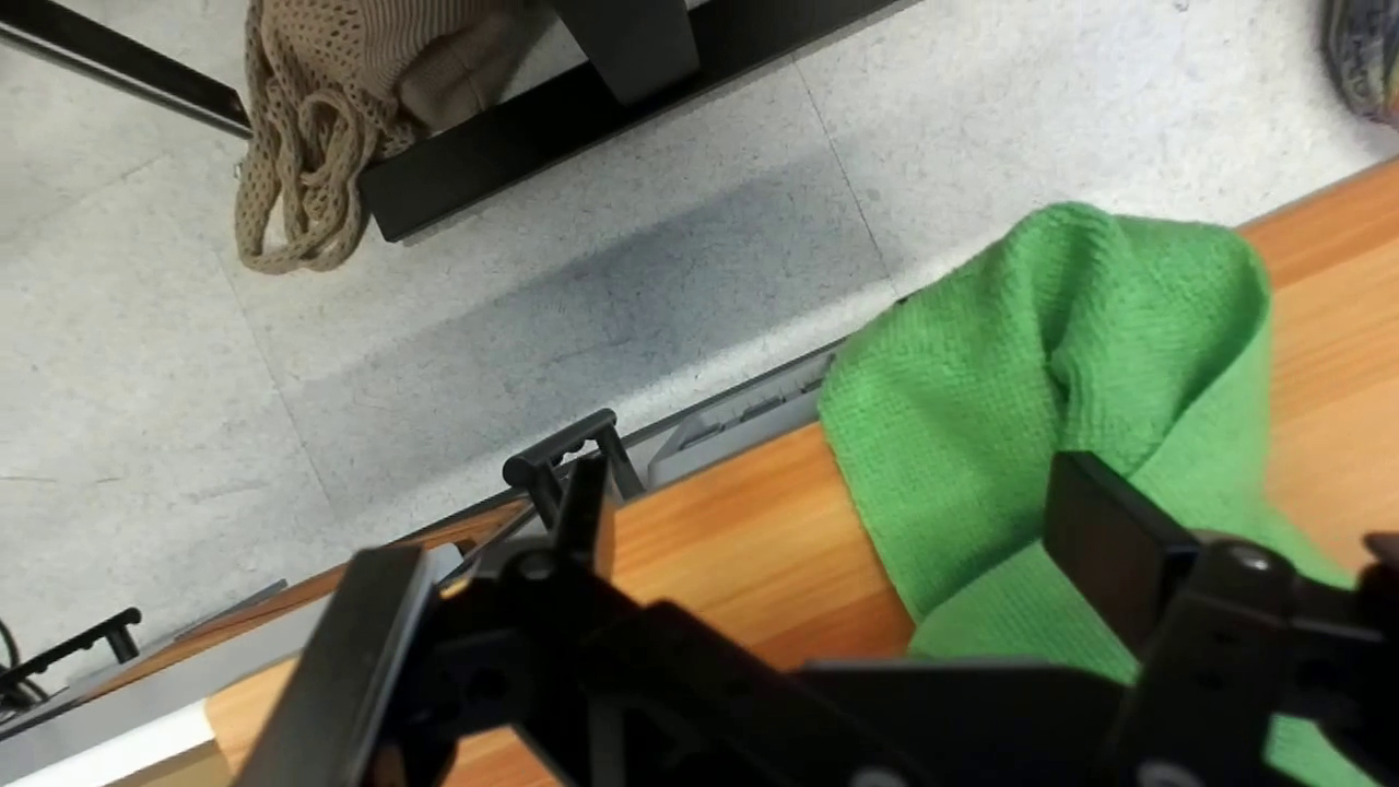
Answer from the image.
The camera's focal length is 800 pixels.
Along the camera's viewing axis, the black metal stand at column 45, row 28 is 21.9 centimetres out.
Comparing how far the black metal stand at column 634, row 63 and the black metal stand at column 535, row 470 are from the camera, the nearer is the black metal stand at column 535, row 470.
